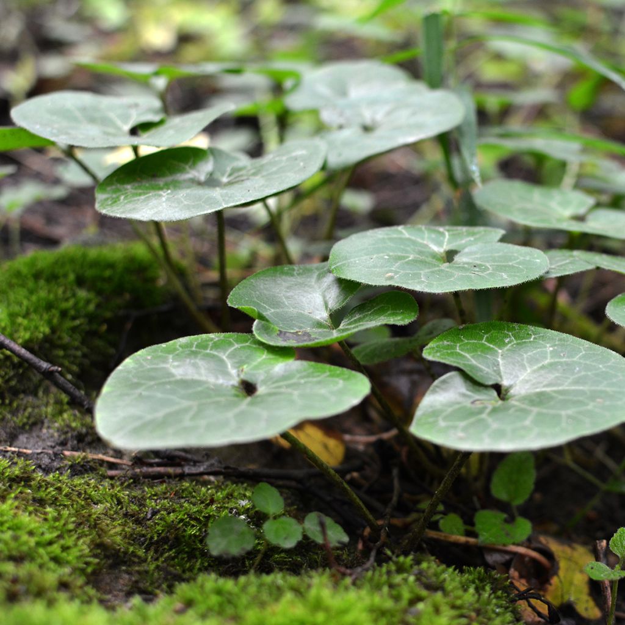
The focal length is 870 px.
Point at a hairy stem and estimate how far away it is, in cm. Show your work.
Position in the image: (223, 269)
Edges: (219, 210), (226, 329)
Span in pixels = sqrt((226 - 219)^2 + (329 - 210)^2) = 119 px
Real span: about 3.9 cm
Distance = focal length * real span / span in pixels = 870 * 3.9 / 119 = 28.5 cm
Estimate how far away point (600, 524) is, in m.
0.286
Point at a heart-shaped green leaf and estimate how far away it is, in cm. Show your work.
Position in the image: (217, 393)
Edges: (97, 403), (367, 381)
Span in pixels = sqrt((367 - 97)^2 + (403 - 381)^2) = 271 px
Real span: about 6.3 cm
Distance = focal length * real span / span in pixels = 870 * 6.3 / 271 = 20.2 cm
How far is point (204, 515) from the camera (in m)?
0.222
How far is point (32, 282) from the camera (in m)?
0.284
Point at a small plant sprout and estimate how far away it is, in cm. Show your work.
Position in the image: (271, 528)
Edges: (209, 530), (339, 525)
Span in pixels = sqrt((339 - 209)^2 + (530 - 525)^2) = 130 px
Real span: about 3.1 cm
Distance = focal length * real span / span in pixels = 870 * 3.1 / 130 = 20.7 cm
